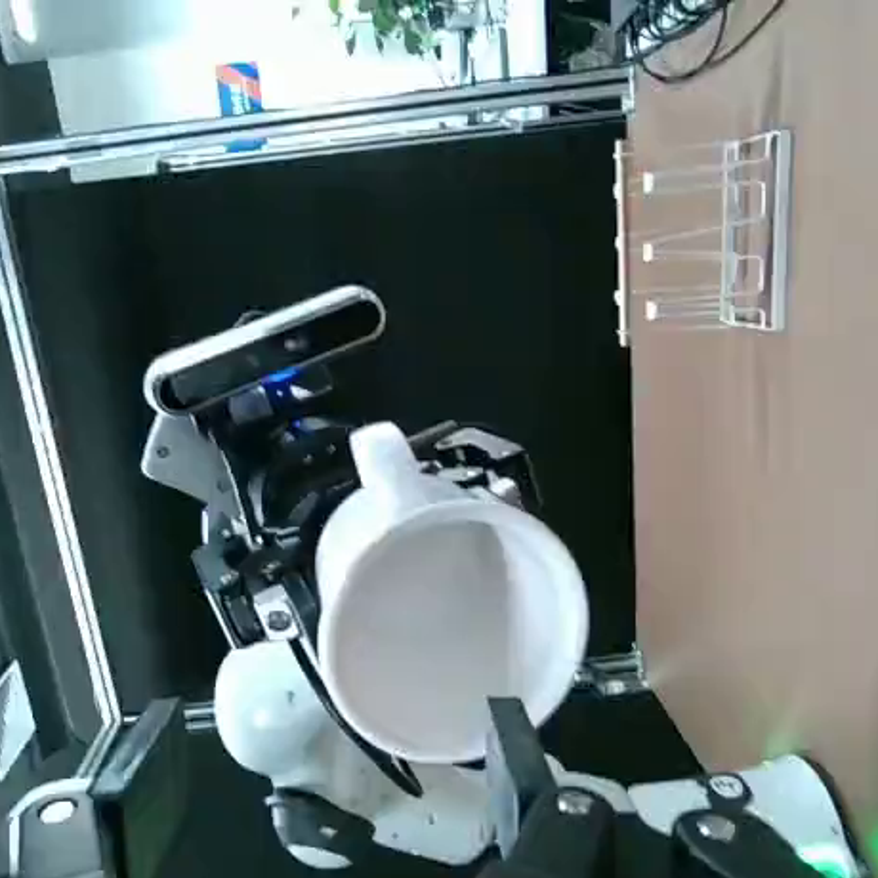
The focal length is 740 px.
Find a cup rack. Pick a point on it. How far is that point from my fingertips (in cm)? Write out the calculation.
Where the fingertips would meet: pixel (338, 720), depth ≈ 15.6 cm
Cup rack: pixel (703, 229), depth ≈ 105.1 cm
Forward = object depth − fingertip depth = 105.1 − 15.6 = 89.5 cm
Right of the fingertips ≈ 47.3 cm
Down from the fingertips ≈ -38.6 cm
Total distance = √(forward² + right² + down²) = √(89.5² + 47.3² + (-38.6)²) = 108.3 cm
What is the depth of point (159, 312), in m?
1.37
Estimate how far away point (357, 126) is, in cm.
131.5
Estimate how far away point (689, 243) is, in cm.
109.4
